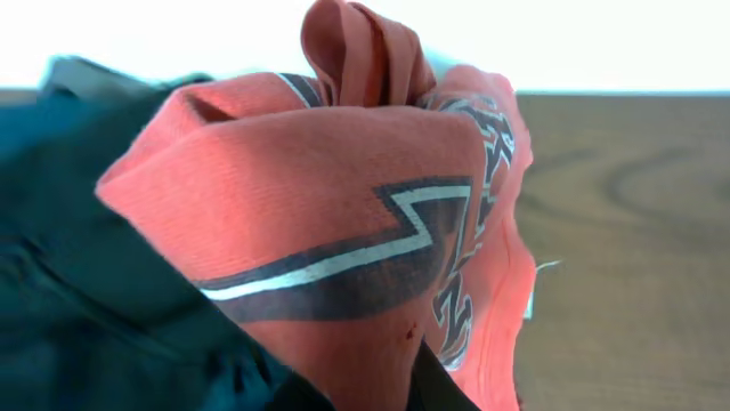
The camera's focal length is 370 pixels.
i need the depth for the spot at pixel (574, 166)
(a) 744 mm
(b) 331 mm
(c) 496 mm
b
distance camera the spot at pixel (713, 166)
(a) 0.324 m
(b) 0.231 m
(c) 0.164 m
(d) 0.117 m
a
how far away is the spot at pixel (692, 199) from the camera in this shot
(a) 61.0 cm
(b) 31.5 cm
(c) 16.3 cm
b
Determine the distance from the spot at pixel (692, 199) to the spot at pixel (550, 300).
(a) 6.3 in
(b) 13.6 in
a
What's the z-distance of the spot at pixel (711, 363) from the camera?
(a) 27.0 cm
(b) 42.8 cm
a
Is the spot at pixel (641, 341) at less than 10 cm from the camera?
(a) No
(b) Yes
a
